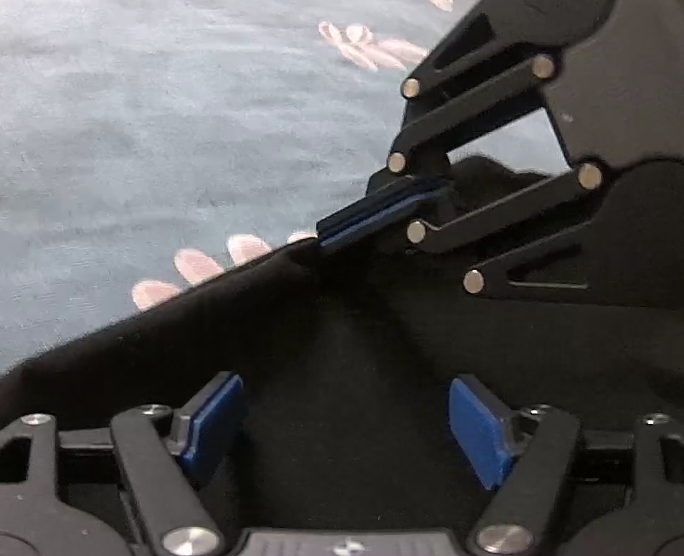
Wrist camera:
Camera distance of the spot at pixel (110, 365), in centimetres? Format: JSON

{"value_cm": 13.6}

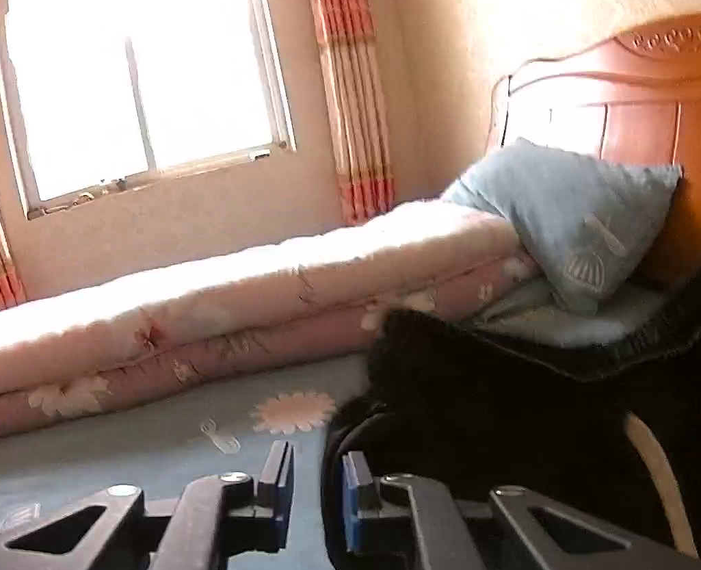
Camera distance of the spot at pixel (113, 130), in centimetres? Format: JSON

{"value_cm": 228.0}

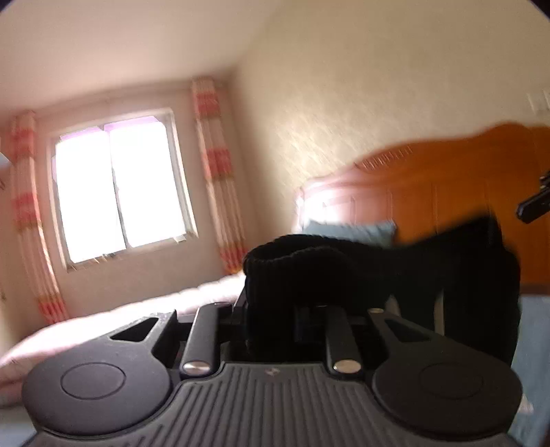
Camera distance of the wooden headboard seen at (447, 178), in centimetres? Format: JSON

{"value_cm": 83.2}

